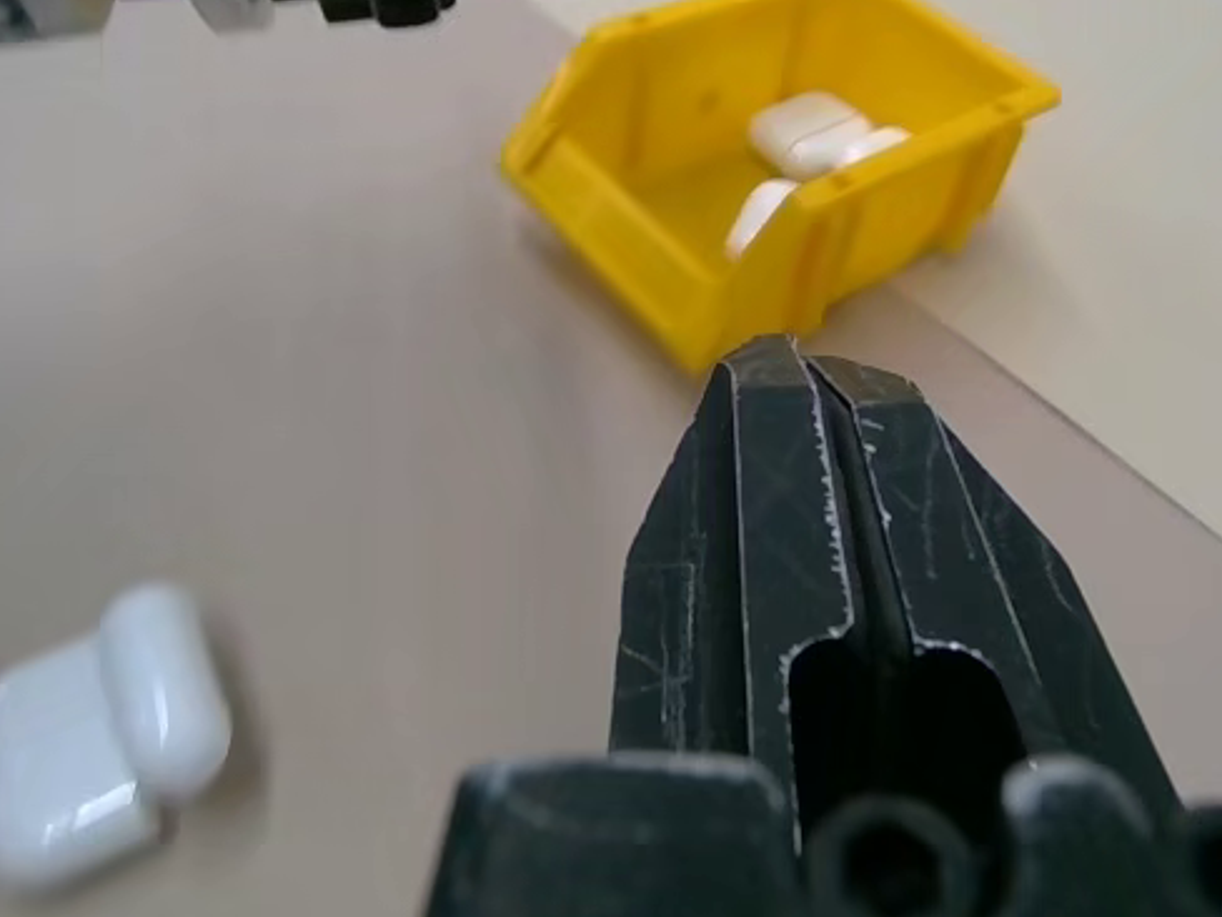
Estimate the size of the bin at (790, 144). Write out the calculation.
Physical size ~ 13.0 cm
Edge pixels: (660, 7), (903, 263)
Apparent size = sqrt((903 - 660)**2 + (263 - 7)**2) = 353 px
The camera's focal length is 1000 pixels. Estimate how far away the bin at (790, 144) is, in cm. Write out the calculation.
Distance from the camera = focal length * physical size / apparent size = 1000 * 13.0 / 353 = 36.8 cm
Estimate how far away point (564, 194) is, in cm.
33.6
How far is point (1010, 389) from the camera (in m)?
0.35
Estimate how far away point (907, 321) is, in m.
0.37
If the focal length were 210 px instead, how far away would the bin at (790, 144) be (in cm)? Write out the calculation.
Distance from the camera = focal length * physical size / apparent size = 210 * 13.0 / 353 = 7.7 cm
